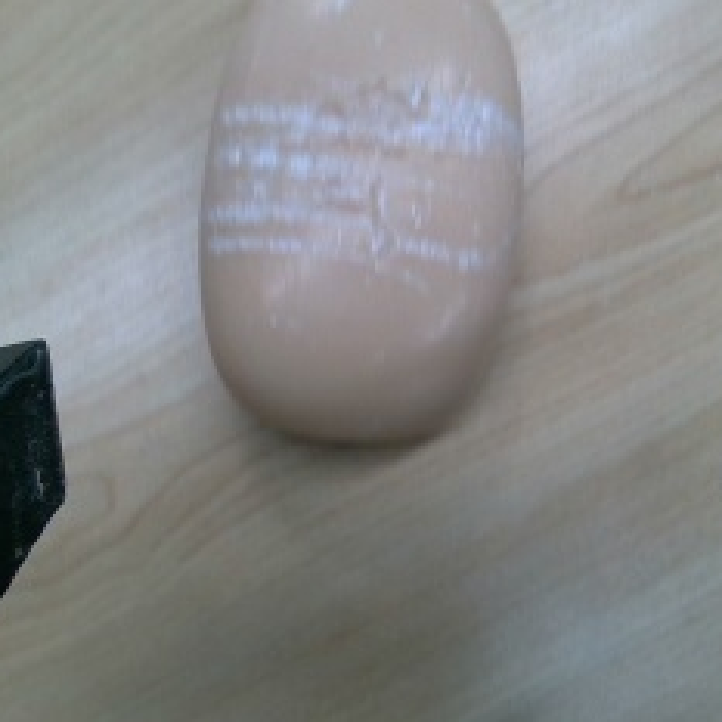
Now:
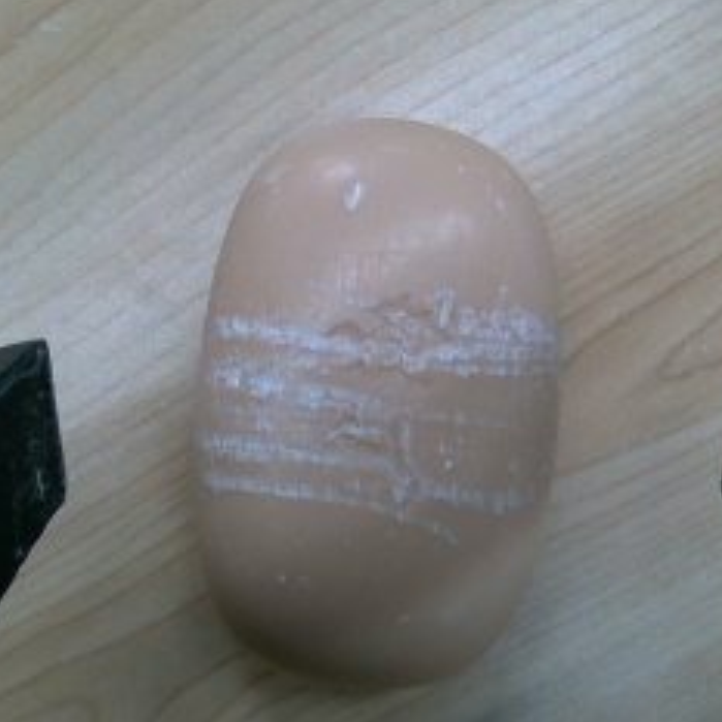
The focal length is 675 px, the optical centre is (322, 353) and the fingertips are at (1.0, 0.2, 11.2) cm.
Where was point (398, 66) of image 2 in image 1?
out of view
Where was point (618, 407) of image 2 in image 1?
[581, 224]
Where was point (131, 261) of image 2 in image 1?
[150, 91]
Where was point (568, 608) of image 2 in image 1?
[540, 398]
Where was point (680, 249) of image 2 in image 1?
[638, 84]
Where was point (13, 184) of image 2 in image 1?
[49, 26]
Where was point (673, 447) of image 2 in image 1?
[632, 260]
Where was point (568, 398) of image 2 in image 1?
[535, 212]
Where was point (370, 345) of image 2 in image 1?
[352, 123]
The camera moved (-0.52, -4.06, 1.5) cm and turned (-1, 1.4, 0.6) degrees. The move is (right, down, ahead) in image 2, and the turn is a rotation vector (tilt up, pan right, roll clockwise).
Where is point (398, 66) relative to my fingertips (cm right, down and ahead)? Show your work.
Match in image 1: out of view, so can't triangulate
Depth ≈ 12.9 cm
Right of the camera = (x - centre x) × depth / focal length = (398 - 322) × 12.9 / 675 = 1.5 cm
Down from the camera = (y - centre y) × depth / focal length = (66 - 353) × 12.9 / 675 = -5.5 cm
Offset = (right, down, depth) - fingertips = (1.5, -5.5, 12.9) - (1.0, 0.2, 11.2) = (0.5, -5.7, 1.7) cm
Between the fingers? no
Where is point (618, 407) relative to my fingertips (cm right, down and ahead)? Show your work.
Match in image 1: (581, 224)
Lens distortion: small
Without the rotation = (581, 224) rotated by (1, -1.4, -0.6) degrees = (562, 210)
Parallax in y = 210 - 407 = -197 px
Pixels from centre = 210 - 353 = -143 px
Depth = (focal length × move down - pixels from centre × move ahead) / parallax = (675 × (-4.06) - (-143) × 1.5) / (-197) = (-2740.5 - (-214.5)) / (-197) = -2526 / (-197) = 12.8 cm
Right of the camera = (x - centre x) × depth / focal length = (618 - 322) × 12.8 / 675 = 5.6 cm
Down from the camera = (y - centre y) × depth / focal length = (407 - 353) × 12.8 / 675 = 1.0 cm
Offset = (right, down, depth) - fingertips = (5.6, 1.0, 12.8) - (1.0, 0.2, 11.2) = (4.6, 0.8, 1.6) cm
Between the fingers? maybe
